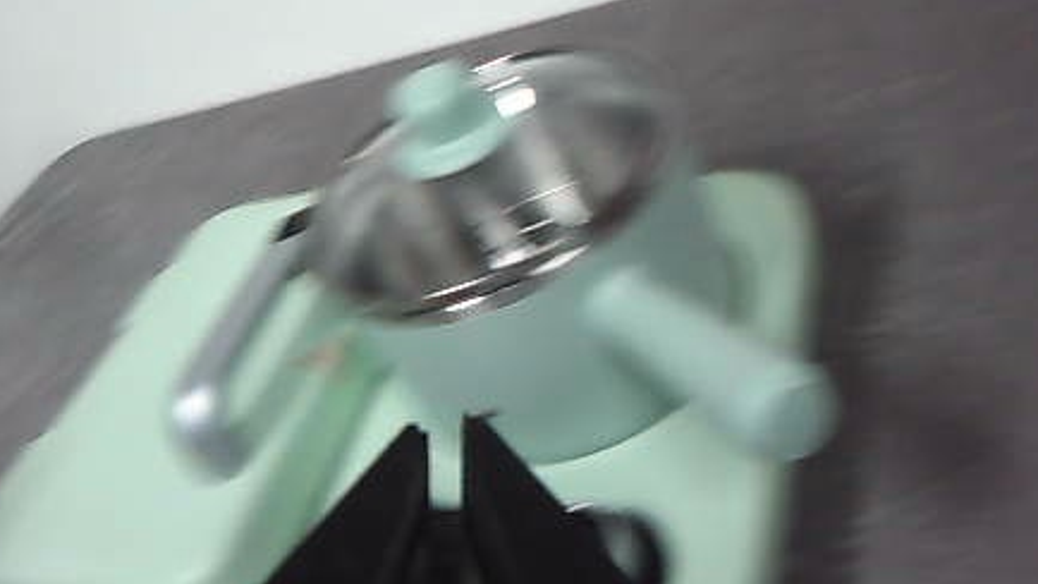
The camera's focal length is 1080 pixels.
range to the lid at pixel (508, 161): 42cm
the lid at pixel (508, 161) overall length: 15cm
